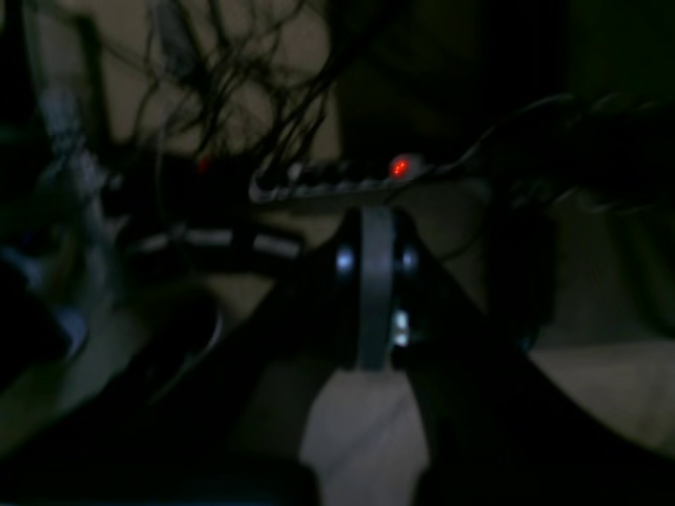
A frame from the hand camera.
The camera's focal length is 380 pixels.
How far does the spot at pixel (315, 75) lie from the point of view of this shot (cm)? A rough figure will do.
42 centimetres.
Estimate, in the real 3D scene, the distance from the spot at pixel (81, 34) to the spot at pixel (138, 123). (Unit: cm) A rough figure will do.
Just about 11 centimetres.
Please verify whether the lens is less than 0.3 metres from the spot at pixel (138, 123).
no
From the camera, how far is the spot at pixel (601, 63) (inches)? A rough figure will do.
Estimated at 14 inches.
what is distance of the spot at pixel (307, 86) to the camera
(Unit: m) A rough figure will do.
Approximately 0.42 metres.
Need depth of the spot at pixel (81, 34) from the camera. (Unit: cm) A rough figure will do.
Looks like 45 centimetres.
